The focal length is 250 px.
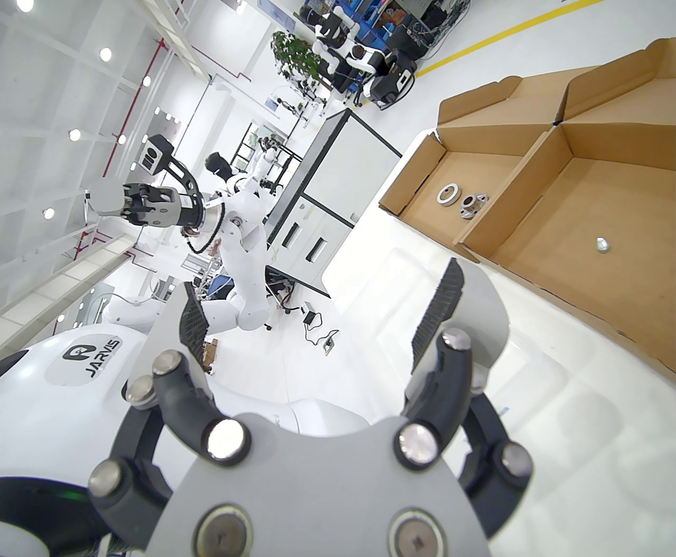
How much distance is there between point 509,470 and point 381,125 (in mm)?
3748

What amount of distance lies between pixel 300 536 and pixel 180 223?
0.48m

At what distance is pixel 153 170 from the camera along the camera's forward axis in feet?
1.41

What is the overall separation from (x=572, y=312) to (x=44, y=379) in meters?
0.59

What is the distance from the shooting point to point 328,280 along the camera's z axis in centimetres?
86.5

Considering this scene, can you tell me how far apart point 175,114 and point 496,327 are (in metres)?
5.65

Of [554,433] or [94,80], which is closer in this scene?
[554,433]

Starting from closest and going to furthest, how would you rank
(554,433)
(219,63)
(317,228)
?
(554,433) → (317,228) → (219,63)

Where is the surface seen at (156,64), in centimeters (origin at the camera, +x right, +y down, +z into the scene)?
(-276.3, -347.2, 397.6)

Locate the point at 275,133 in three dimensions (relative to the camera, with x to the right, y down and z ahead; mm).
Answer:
(-824, -2369, 4270)

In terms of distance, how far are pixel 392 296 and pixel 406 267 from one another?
74 millimetres

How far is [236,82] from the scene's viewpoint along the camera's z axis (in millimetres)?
3998

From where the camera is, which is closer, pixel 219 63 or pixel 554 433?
pixel 554 433

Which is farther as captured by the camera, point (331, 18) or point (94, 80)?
point (94, 80)

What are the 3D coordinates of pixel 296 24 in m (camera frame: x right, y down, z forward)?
(-0.347, -3.339, 3.201)

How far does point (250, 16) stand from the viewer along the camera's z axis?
12.443ft

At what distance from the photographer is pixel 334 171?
0.99 m

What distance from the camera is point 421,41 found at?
286.4 cm

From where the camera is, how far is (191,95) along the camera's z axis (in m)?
4.18

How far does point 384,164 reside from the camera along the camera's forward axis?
1.04 m

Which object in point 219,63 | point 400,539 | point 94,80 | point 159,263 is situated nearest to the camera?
point 400,539

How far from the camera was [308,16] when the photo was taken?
2783 millimetres

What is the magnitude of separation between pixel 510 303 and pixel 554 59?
1.99 metres
